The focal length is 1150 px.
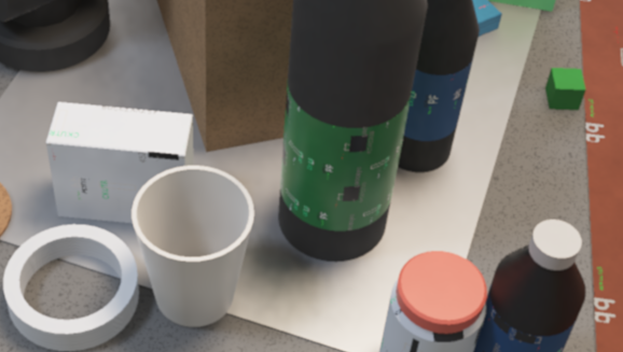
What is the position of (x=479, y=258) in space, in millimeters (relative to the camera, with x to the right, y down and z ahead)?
(133, 66, 916)

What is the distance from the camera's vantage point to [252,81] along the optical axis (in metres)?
0.917

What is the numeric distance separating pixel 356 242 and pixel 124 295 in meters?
0.182

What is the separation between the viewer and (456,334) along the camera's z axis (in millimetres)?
763

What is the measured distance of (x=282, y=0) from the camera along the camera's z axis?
0.861 metres

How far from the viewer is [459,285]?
76.8cm

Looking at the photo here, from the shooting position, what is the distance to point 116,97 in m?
1.001

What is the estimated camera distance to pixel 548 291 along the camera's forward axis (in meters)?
0.734

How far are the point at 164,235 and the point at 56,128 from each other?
11.4 centimetres

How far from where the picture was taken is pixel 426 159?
95.5 centimetres

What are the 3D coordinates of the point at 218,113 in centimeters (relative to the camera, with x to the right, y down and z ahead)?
(-7.6, -5.1, 93.4)

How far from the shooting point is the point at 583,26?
2252mm

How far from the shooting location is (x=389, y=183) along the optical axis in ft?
2.816

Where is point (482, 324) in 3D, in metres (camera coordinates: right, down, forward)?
(0.117, 0.102, 0.795)
